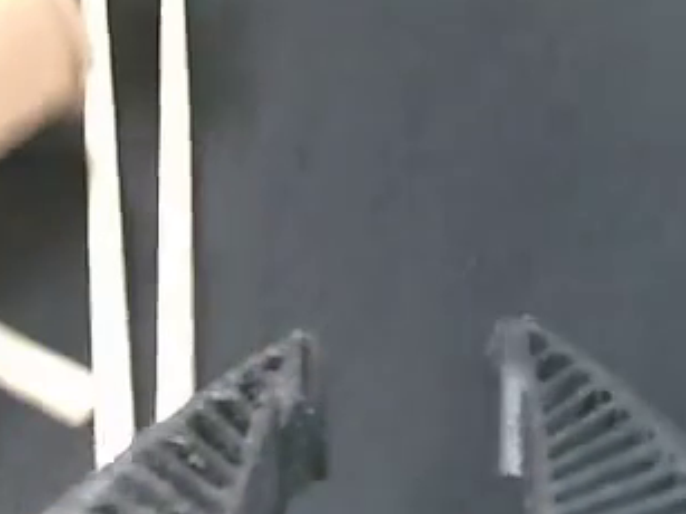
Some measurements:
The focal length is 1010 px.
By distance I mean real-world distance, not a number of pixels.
Point column 374, row 115 and point column 358, row 403 are 6 centimeters apart.
Seen from the camera, point column 41, row 271 lies at a depth of 19 centimeters.
The direct distance between point column 220, row 77 and point column 532, row 305 works out to 8 centimeters.
From the viewpoint of this photo, point column 220, row 77 is 21 centimeters away.
